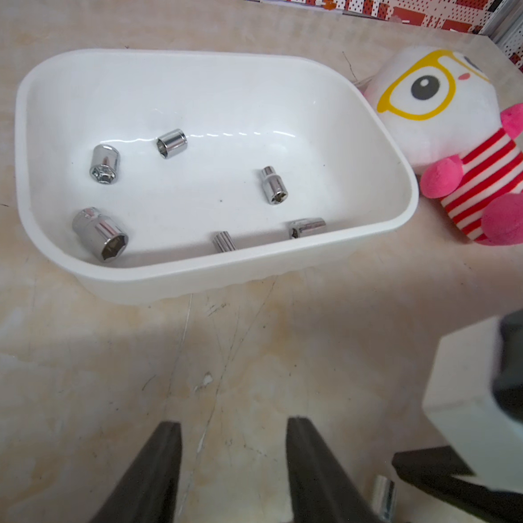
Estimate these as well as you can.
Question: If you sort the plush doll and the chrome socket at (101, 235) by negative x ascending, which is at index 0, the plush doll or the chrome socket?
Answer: the plush doll

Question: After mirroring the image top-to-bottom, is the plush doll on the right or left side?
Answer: right

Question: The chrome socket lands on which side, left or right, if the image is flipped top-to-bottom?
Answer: left

